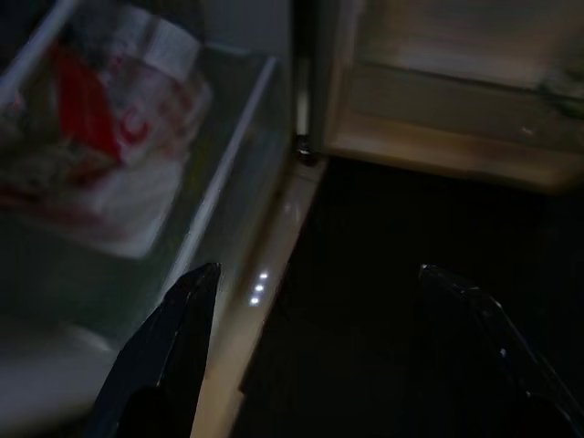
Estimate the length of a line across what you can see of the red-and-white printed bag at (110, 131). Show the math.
Actual span ≈ 27.6 cm
Endpoints: (64, 234), (162, 18)
Span in the image = √((162 - 64)² + (234 - 18)²) = 237 px
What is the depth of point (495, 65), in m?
0.443
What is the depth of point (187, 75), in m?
0.461
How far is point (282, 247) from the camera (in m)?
0.764
